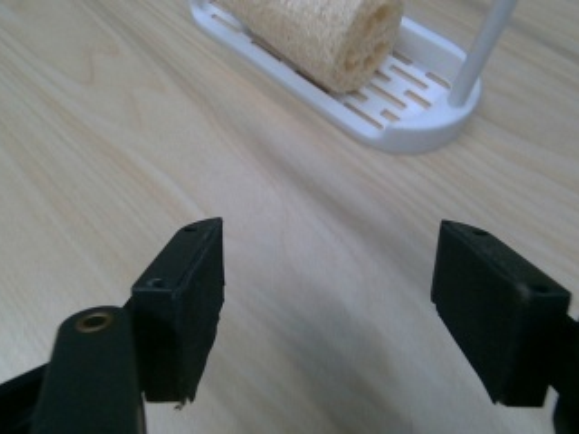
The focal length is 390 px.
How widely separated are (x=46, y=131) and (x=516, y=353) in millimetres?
198

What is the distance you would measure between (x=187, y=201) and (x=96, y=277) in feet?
0.146

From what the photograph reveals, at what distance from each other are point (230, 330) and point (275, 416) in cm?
3.2

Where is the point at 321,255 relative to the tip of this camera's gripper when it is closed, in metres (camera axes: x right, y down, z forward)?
(0.003, 0.008, 0.038)

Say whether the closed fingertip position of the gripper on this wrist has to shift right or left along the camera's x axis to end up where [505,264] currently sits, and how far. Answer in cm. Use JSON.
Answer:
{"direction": "right", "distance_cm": 3.2}

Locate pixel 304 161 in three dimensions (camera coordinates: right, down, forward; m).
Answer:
(0.007, -0.024, 0.171)

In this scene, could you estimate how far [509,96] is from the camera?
190mm

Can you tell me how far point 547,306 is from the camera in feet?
0.219

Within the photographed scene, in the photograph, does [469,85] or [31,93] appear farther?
[31,93]

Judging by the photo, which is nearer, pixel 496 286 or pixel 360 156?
pixel 496 286

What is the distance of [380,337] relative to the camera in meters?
0.136

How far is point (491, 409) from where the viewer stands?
4.94 inches

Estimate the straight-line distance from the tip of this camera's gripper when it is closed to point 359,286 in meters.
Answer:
0.041

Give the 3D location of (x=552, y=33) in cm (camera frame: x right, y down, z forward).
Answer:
(14.4, -10.0, 21.2)

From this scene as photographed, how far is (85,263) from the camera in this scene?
0.149 m

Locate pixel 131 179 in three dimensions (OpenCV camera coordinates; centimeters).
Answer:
(-6.7, -1.6, 16.7)

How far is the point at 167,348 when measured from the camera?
6.9cm

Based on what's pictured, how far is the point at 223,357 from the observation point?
0.133 m

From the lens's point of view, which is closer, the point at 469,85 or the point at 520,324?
the point at 520,324

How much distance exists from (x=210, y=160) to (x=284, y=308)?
7.3 cm

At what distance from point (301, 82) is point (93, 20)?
0.127 meters

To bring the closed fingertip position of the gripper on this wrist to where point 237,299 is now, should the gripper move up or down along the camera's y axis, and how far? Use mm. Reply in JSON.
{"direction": "down", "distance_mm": 23}

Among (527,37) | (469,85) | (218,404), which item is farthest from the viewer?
(527,37)

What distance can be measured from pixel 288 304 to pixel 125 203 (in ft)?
0.259

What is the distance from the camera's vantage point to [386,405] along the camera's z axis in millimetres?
126

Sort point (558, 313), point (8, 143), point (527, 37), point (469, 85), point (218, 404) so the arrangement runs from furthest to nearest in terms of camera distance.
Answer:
point (527, 37), point (8, 143), point (469, 85), point (218, 404), point (558, 313)

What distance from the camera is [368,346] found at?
0.442 ft
